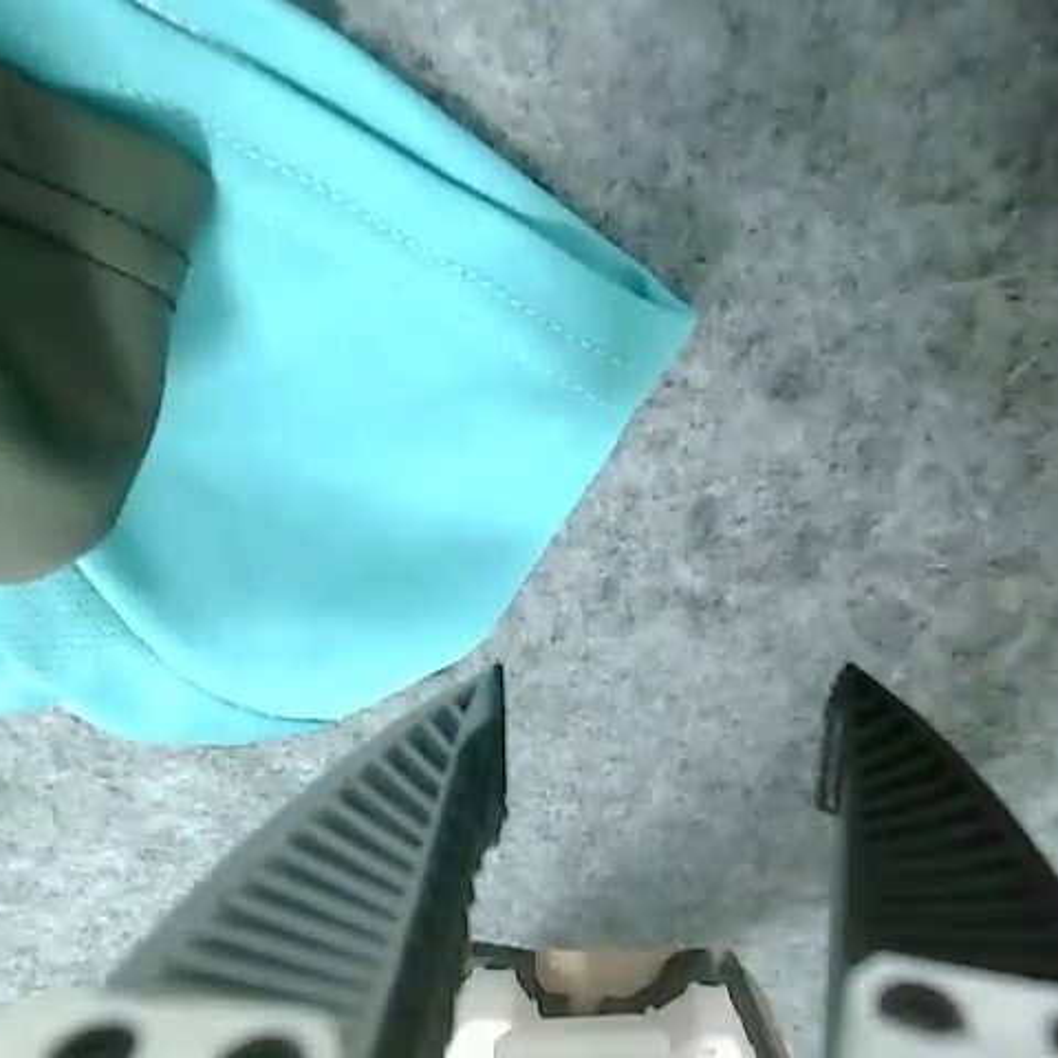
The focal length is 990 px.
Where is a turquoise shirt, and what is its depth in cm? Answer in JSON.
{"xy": [338, 422], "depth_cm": 15.5}
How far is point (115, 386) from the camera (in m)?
0.128
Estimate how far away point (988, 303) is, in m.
0.157
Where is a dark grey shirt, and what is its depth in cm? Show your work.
Location: (16, 355)
Endpoints: (54, 91), (54, 569)
Size in the image = 569 - 91 = 478 px
Physical size ≈ 6.1 cm
Depth = focal length * physical size / size in the image = 990 * 6.1 / 478 = 12.6 cm
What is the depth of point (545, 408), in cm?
15.4
